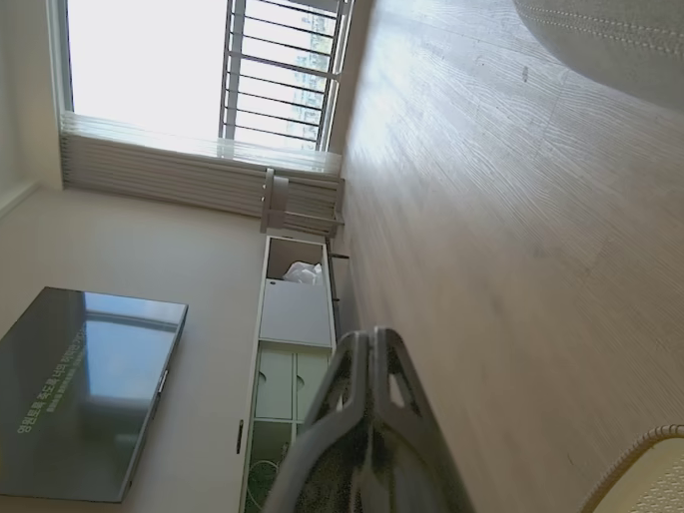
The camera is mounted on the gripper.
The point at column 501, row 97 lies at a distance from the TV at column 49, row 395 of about 6.6 feet.
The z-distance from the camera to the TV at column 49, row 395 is 6.6 feet.
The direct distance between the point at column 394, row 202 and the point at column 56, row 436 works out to 5.2 feet.
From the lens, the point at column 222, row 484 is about 6.2 feet away.
